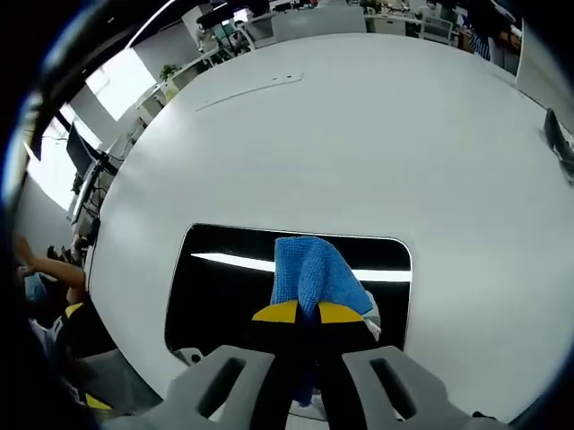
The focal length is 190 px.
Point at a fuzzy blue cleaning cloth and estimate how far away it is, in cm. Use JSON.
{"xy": [314, 275], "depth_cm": 10.6}
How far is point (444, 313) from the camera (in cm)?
9.7
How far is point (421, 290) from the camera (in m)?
0.112
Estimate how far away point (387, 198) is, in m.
0.151
